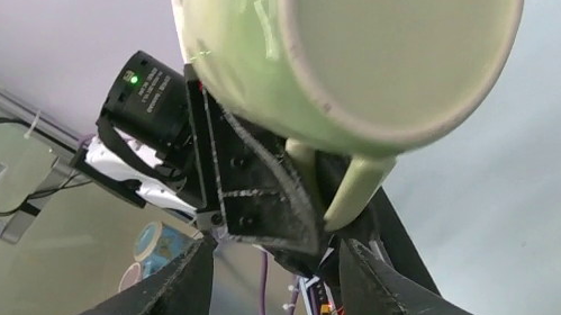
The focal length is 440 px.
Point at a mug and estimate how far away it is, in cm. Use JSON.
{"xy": [355, 41], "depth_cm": 10.8}
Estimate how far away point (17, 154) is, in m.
0.731
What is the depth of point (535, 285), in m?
0.400
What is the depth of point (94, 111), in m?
0.697
